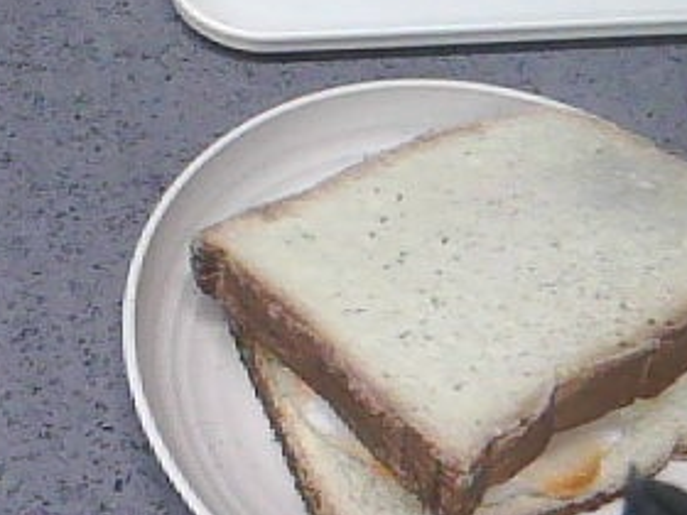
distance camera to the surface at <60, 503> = 12.5 inches
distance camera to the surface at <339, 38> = 17.1 inches
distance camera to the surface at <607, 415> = 13.2 inches
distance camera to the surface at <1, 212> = 14.8 inches
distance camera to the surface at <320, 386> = 12.5 inches
